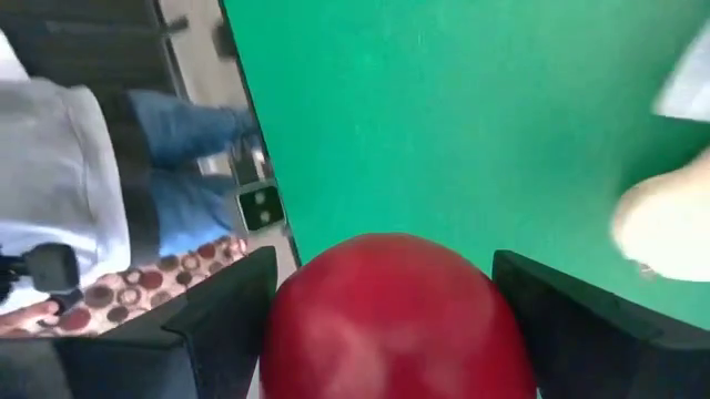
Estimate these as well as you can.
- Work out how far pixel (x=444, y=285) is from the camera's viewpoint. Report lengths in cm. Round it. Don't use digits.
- seven centimetres
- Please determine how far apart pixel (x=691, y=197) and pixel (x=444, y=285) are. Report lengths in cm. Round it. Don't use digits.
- fourteen centimetres
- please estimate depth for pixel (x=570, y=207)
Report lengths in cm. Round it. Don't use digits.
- nineteen centimetres
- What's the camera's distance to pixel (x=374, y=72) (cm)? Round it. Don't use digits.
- twenty-four centimetres
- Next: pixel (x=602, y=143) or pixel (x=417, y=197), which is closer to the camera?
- pixel (x=602, y=143)
